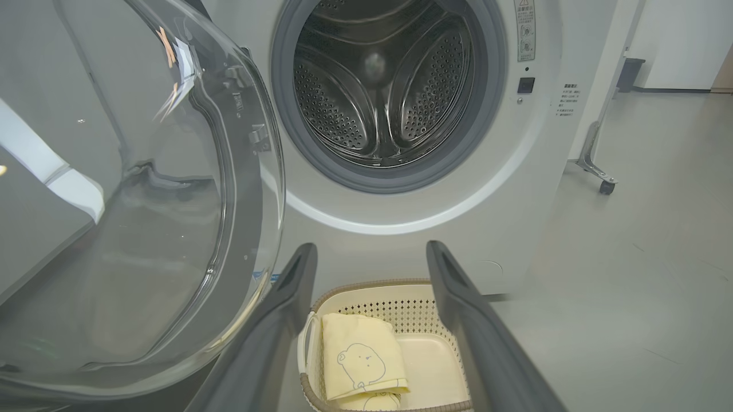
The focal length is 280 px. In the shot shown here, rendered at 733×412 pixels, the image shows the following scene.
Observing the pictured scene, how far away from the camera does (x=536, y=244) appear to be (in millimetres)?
542

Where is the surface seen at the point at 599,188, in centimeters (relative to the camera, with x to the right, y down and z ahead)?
(91.0, -12.9, 105.8)

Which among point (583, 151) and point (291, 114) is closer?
point (291, 114)

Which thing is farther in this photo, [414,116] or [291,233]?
[414,116]

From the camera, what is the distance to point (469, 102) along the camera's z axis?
42.7cm

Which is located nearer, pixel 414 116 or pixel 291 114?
pixel 291 114

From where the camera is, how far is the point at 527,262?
1.868ft

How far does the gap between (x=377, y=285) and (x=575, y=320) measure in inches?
17.69

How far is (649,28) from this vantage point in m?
2.256

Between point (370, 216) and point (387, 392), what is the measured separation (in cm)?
28.0

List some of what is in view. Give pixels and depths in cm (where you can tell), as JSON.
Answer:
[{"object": "open door", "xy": [144, 201]}, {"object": "basket", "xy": [401, 304], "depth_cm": 53.3}]

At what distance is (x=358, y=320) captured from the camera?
49.2 centimetres

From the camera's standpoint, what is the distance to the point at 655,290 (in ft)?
2.113

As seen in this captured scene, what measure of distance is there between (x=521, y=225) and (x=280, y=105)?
46.2 cm

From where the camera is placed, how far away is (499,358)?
6.2cm

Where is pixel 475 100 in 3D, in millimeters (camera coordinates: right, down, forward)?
(166, -183, 416)

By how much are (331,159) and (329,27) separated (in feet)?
1.310

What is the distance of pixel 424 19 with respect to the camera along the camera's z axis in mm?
589
